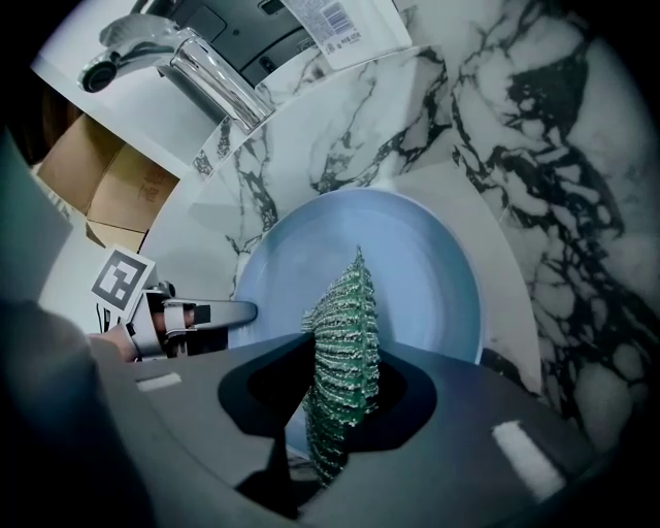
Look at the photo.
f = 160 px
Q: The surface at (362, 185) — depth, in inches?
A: 7.5 in.
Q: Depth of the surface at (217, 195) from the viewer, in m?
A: 0.188 m.
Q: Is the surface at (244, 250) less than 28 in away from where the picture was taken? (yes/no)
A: Yes.
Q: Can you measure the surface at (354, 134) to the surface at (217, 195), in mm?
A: 201 mm.
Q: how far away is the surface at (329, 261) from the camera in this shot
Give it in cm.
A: 17.1 cm.
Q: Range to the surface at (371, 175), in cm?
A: 17.8 cm.
